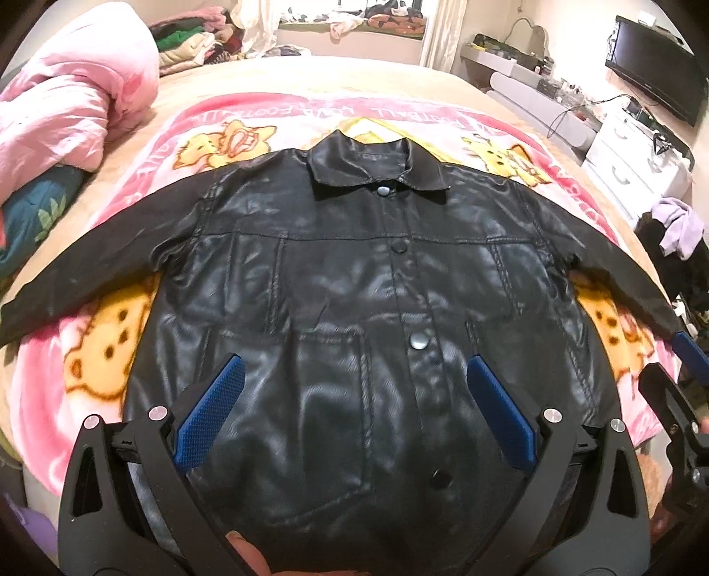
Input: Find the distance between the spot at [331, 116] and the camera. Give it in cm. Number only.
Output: 50.9
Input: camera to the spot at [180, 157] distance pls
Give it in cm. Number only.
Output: 38.6
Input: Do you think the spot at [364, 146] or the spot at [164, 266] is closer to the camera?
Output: spot at [164, 266]
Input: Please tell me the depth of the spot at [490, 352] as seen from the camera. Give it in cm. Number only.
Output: 21.0
